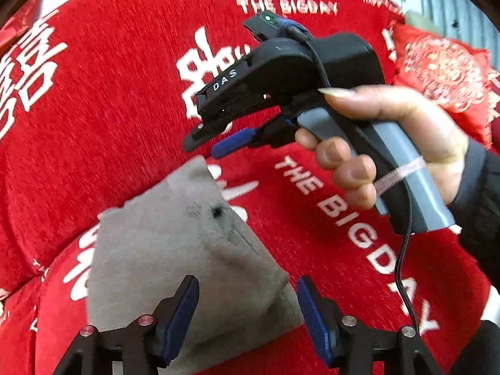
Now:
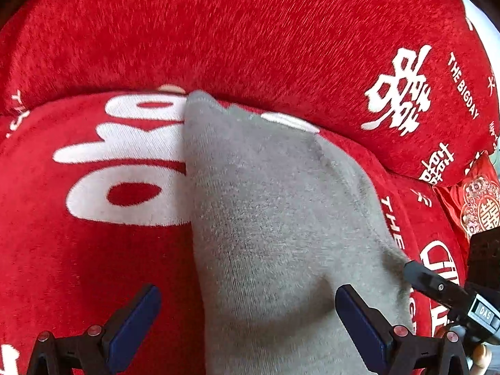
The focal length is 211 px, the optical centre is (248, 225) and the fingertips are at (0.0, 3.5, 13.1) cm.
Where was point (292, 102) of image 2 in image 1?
[161, 167]
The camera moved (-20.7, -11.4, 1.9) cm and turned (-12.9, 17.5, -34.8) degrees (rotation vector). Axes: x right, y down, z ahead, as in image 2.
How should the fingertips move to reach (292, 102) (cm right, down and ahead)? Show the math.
In image 1: (161, 167)
Lens distortion: too large to triangulate
Depth by eye ≈ 25.0 cm
Right of the camera ≈ 6.0 cm
Down from the camera ≈ -16.9 cm
From the fingertips = (right, down, depth) - fingertips = (6.0, -16.9, 25.0) - (0.0, 3.5, 13.1) = (6.0, -20.4, 11.9) cm
Between the fingers? no
